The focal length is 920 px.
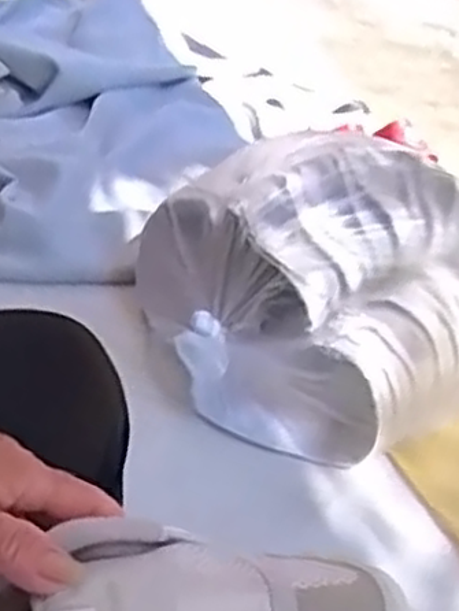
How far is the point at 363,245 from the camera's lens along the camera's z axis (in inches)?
39.16

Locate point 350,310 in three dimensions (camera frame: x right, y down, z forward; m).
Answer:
(0.127, 0.005, 0.963)

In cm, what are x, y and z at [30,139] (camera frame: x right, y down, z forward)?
(-31.2, -26.0, 149.5)

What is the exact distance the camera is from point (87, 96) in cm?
163.8

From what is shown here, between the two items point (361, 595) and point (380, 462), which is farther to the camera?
point (380, 462)

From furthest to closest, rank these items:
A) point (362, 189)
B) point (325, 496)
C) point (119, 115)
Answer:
point (119, 115), point (362, 189), point (325, 496)

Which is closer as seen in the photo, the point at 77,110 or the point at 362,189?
the point at 362,189

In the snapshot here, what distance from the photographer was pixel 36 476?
1.279 feet

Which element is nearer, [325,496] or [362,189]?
[325,496]

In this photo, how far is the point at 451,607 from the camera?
0.84 metres

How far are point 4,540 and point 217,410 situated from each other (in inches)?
26.99

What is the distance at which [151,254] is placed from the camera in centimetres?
118.5

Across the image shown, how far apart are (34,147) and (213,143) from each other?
281mm

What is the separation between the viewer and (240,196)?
107.6cm

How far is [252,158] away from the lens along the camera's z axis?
119.0 cm

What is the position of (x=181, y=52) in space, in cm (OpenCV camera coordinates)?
(-9.3, -49.7, 187.8)

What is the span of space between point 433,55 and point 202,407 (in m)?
1.35

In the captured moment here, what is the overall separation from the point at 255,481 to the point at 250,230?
27.3 centimetres

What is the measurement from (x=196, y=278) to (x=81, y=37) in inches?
32.76

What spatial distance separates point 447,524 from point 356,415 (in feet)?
0.48

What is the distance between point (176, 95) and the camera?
1634mm

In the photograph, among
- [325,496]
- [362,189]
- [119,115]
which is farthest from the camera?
[119,115]

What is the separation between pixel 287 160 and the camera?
1098 mm
